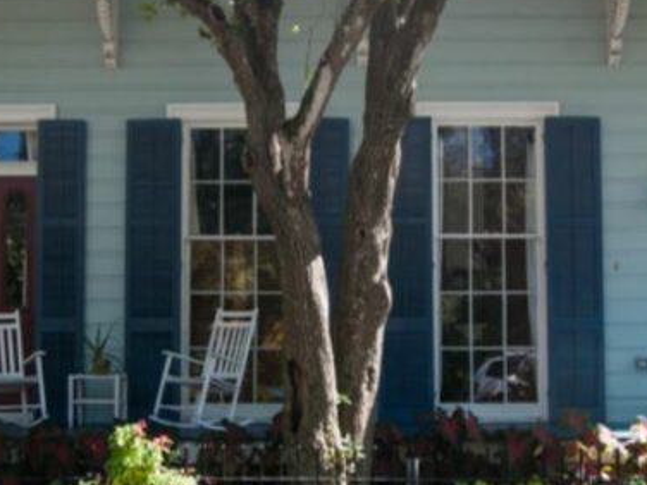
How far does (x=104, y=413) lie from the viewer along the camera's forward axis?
10.2 meters

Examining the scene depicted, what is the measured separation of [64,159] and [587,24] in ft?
14.8

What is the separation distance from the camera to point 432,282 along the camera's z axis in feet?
33.9

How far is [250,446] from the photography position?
359 inches

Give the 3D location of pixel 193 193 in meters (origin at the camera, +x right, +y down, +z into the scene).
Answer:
(-1.10, -0.41, 10.56)

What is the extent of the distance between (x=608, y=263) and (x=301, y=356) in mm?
3993

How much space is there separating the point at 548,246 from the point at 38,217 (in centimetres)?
420

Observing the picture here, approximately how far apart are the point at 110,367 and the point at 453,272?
2.96 metres

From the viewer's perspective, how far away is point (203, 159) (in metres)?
10.6

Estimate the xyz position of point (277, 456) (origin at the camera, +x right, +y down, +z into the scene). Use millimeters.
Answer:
(-305, 1432, 8320)

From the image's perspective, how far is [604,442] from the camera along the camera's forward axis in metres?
8.66

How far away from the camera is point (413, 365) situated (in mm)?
10167

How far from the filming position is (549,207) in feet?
33.7

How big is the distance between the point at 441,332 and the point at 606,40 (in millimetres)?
2815

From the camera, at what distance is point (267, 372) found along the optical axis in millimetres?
10539

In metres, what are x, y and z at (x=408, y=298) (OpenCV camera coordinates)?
(0.70, 0.46, 10.24)

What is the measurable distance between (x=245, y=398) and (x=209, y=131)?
2.28 metres

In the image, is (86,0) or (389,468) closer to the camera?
(389,468)

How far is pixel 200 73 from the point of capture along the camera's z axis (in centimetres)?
1058

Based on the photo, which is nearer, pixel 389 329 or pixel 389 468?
pixel 389 468
